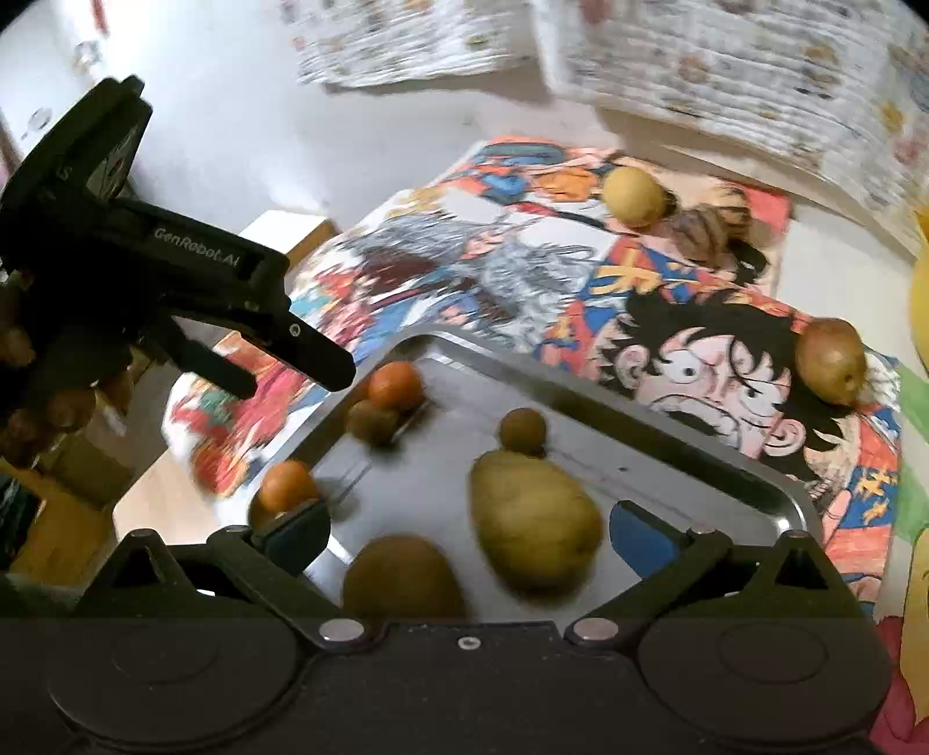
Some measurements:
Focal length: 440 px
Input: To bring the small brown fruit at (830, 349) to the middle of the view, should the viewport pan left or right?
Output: right
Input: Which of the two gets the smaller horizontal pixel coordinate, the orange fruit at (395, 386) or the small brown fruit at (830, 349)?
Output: the orange fruit
